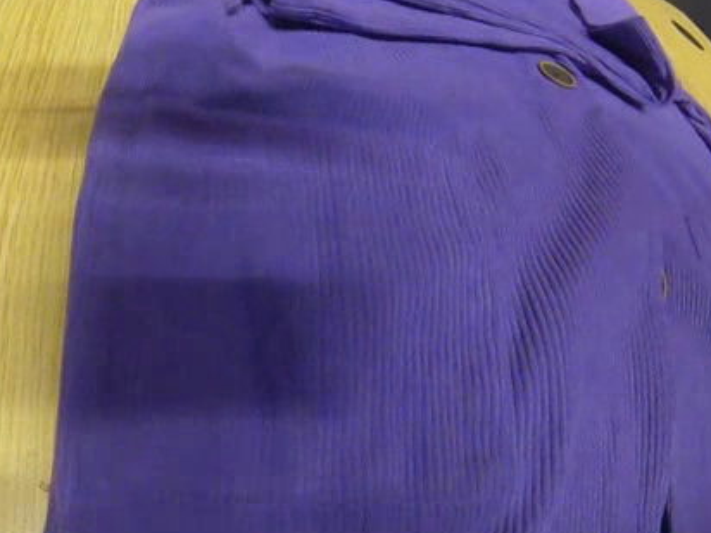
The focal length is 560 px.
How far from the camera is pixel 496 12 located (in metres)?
0.310

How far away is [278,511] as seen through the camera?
0.464 feet

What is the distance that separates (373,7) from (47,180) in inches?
7.77

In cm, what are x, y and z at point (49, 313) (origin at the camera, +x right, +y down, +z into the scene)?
(-9.4, 1.5, 15.1)

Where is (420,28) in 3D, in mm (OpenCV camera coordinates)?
(47, -142, 273)

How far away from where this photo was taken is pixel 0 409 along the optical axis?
13.3 centimetres

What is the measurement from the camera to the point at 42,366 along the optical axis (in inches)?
5.62

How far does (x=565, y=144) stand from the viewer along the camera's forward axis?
26.6 centimetres

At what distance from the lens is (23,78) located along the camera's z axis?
18.5 cm

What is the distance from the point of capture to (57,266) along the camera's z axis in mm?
158

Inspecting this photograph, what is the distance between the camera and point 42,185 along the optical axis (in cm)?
16.8

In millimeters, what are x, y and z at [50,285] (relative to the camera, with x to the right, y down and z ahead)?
(-95, 5, 155)

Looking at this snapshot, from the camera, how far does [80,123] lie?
18.4cm
